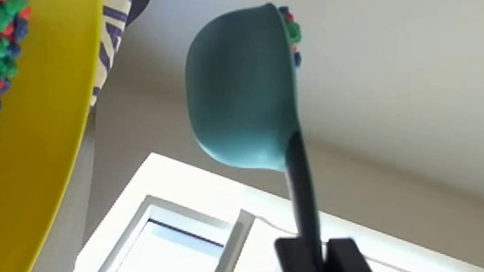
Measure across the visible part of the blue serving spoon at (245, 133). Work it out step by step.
True span ≈ 3.2 cm
Endpoints: (196, 138), (300, 128)
Span in pixels = √((300 - 196)² + (138 - 128)²) = 104 px
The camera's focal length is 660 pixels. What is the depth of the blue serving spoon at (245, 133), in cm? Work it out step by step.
Depth = focal length × true span / span in pixels = 660 × 3.2 / 104 = 20.3 cm
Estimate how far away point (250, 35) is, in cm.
18.7
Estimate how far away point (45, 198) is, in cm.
25.2
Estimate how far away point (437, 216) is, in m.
1.688
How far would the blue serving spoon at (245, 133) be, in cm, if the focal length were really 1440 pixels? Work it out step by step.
Depth = focal length × true span / span in pixels = 1440 × 3.2 / 104 = 44.3 cm
